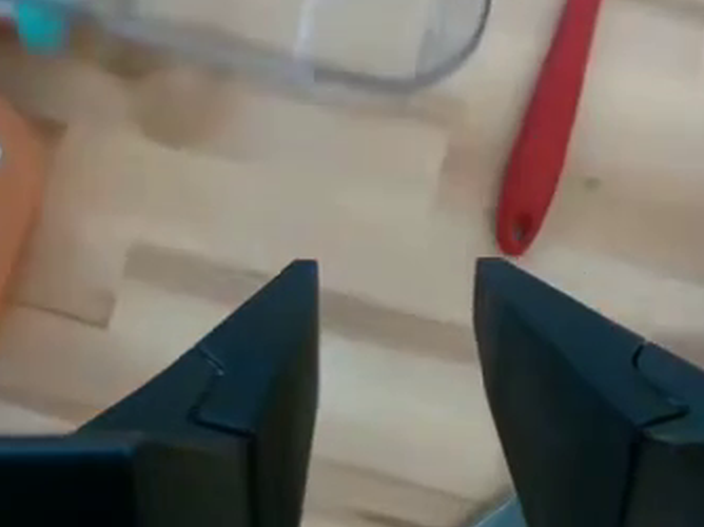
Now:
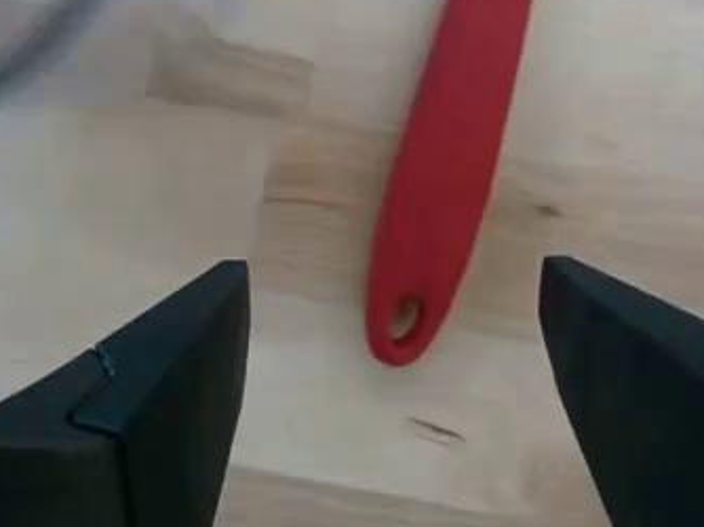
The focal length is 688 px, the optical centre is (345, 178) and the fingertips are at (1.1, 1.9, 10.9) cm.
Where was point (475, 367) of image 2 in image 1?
[553, 262]
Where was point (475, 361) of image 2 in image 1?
[553, 259]
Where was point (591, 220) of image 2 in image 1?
[616, 188]
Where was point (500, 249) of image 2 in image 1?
[566, 201]
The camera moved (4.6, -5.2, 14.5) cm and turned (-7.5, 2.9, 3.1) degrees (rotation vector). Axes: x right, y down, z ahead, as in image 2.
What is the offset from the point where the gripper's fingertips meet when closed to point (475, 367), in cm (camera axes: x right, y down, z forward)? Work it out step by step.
In image 1: (553, 262)
Lens distortion: small
Corrected for the turn = (553, 262) rotated by (7.5, -2.9, -3.1) degrees = (516, 161)
Disparity in y = 161 - 367 = -206 px
Pixels from centre = 161 - 178 = -17 px
Depth = (focal length · move down - pixels from centre · move ahead) / disparity = (688 · (-5.2) - (-17) · 14.5) / (-206) = (-3577.6 - (-246.5)) / (-206) = -3331.1 / (-206) = 16.2 cm
Right of the camera = (x - centre x) · depth / focal length = (475 - 345) · 16.2 / 688 = 3.1 cm
Down from the camera = (y - centre y) · depth / focal length = (367 - 178) · 16.2 / 688 = 4.5 cm
From the fingertips = (right, down, depth) - fingertips = (3.1, 4.5, 16.2) - (1.1, 1.9, 10.9) = (2.0, 2.6, 5.3) cm
Between the fingers? no
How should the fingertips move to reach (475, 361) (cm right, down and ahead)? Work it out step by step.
In image 1: (553, 259)
Lens distortion: small
Corrected for the turn = (553, 259) rotated by (7.5, -2.9, -3.1) degrees = (516, 158)
Disparity in y = 158 - 361 = -203 px
Pixels from centre = 158 - 178 = -20 px
Depth = (focal length · move down - pixels from centre · move ahead) / disparity = (688 · (-5.2) - (-20) · 14.5) / (-203) = (-3577.6 - (-290)) / (-203) = -3287.6 / (-203) = 16.2 cm
Right of the camera = (x - centre x) · depth / focal length = (475 - 345) · 16.2 / 688 = 3.1 cm
Down from the camera = (y - centre y) · depth / focal length = (361 - 178) · 16.2 / 688 = 4.3 cm
From the fingertips = (right, down, depth) - fingertips = (3.1, 4.3, 16.2) - (1.1, 1.9, 10.9) = (2.0, 2.4, 5.3) cm
Between the fingers? no
